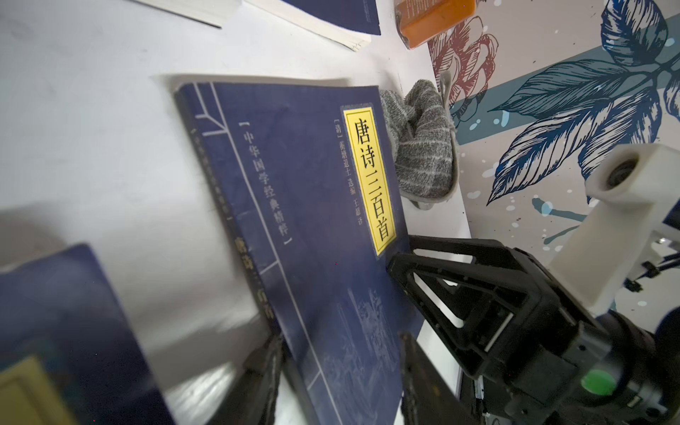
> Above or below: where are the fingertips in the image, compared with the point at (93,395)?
In the image, the fingertips are above the point at (93,395).
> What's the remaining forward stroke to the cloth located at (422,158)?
142 mm from the fingertips.
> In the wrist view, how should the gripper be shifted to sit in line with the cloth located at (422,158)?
74 mm right and 32 mm up in the gripper's own frame.
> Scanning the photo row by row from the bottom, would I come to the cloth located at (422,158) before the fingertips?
No.
